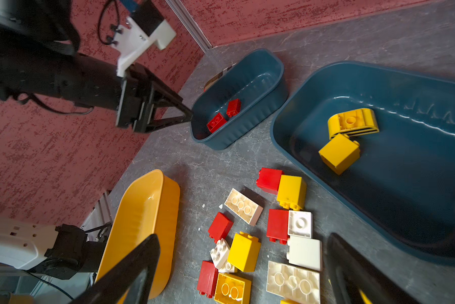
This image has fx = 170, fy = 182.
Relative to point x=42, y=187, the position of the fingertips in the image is lower.
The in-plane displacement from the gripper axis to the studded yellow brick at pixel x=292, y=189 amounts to 8.0 centimeters right and 7.6 centimeters down.
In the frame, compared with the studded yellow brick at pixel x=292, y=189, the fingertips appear lower.
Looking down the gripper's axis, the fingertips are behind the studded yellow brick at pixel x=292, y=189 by 13.4 centimeters.
